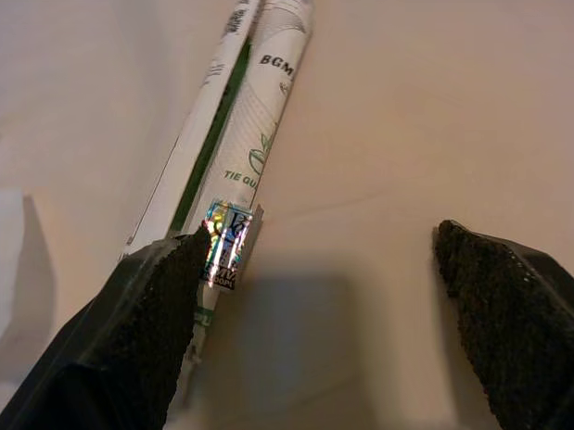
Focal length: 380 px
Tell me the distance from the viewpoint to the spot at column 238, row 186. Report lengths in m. 0.110 m
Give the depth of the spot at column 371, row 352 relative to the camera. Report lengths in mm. 97 mm
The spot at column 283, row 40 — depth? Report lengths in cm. 12.8 cm
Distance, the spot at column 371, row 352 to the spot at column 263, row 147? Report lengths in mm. 67 mm
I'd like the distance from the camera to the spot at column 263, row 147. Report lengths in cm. 11.6 cm
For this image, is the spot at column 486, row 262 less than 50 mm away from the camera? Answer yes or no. no
